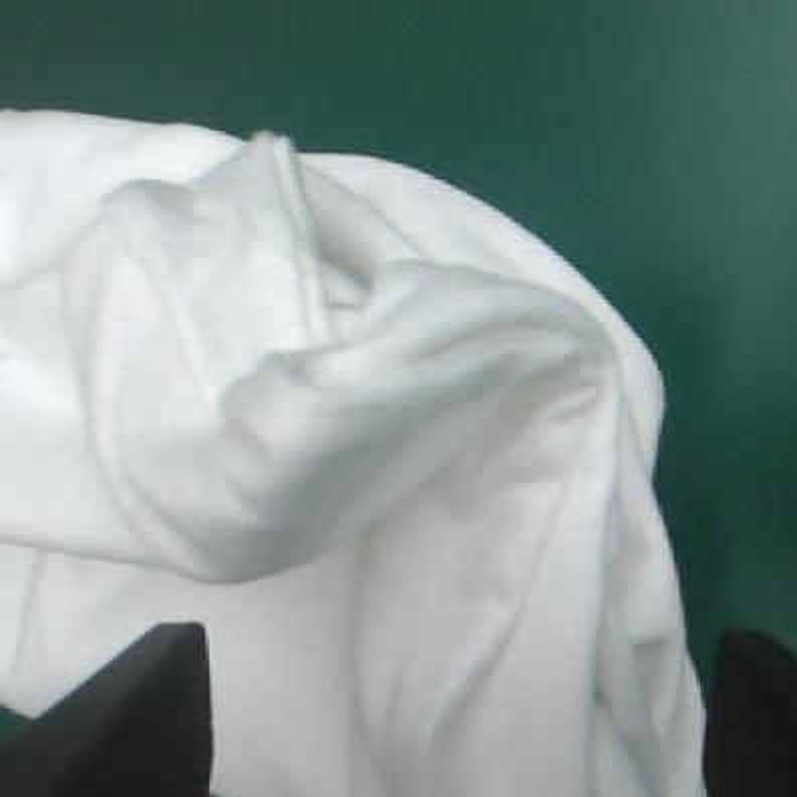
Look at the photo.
Question: How far does the white cloth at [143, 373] sit from the gripper fingertips?
Answer: 6.0 cm

